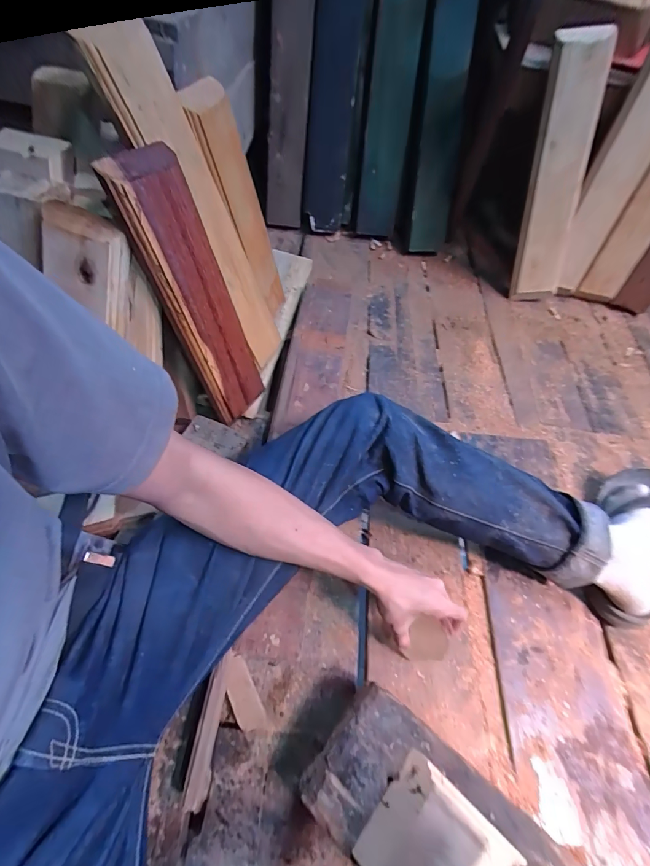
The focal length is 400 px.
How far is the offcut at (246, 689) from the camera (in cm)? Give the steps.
Edge pixels: (230, 654), (260, 731)
Real size ≈ 10.7 cm
Size in pixels = √((260 - 230)² + (731 - 654)²) = 83 px
Distance = focal length × real size / size in pixels = 400 × 10.7 / 83 = 51.6 cm
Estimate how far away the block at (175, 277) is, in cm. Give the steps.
Edge pixels: (128, 149), (254, 402)
Real size ≈ 41.1 cm
Size in pixels = √((254 - 128)² + (402 - 149)²) = 283 px
Distance = focal length × real size / size in pixels = 400 × 41.1 / 283 = 58.1 cm
